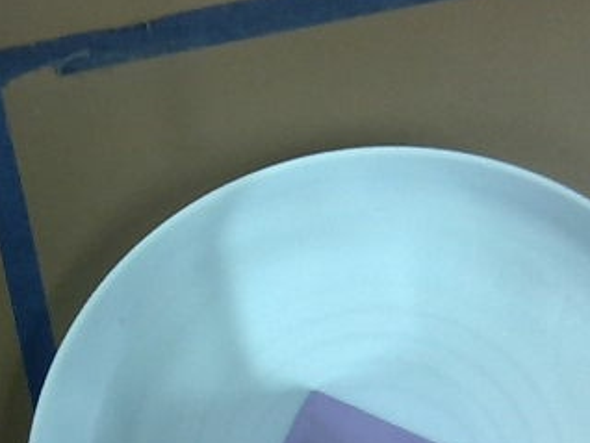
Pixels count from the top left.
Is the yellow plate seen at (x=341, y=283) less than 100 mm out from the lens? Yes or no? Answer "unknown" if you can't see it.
unknown

